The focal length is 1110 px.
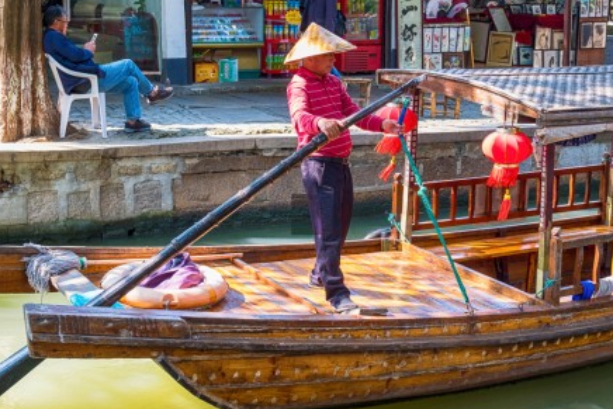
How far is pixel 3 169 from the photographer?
375 inches

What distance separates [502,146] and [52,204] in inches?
200

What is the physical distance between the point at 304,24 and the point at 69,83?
8.83 feet

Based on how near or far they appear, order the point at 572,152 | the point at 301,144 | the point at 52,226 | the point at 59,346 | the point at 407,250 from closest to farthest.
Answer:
1. the point at 59,346
2. the point at 301,144
3. the point at 407,250
4. the point at 52,226
5. the point at 572,152

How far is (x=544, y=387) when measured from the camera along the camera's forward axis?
6.94 m

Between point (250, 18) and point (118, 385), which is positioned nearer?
point (118, 385)

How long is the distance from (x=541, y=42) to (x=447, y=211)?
5.17 m

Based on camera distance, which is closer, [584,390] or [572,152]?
[584,390]

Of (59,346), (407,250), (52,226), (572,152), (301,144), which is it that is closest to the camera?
(59,346)

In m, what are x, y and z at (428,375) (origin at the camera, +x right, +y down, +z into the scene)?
(0.69, 0.97, 6.28)

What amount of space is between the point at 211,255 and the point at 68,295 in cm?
143

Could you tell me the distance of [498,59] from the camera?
619 inches

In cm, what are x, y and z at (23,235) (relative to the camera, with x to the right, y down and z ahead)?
(-247, 27, 985)

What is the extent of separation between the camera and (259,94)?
13.5 meters

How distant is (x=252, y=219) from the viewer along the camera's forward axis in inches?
426

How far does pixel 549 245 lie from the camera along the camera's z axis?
21.3ft

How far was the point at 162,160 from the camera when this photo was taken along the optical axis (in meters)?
10.1

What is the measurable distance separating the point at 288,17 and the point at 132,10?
1999 mm

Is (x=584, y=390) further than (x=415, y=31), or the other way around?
(x=415, y=31)

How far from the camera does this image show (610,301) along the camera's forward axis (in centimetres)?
687

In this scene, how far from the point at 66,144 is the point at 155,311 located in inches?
191

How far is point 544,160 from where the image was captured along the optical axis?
6222 mm

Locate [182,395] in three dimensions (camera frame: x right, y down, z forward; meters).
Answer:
(-0.74, 1.14, 6.69)
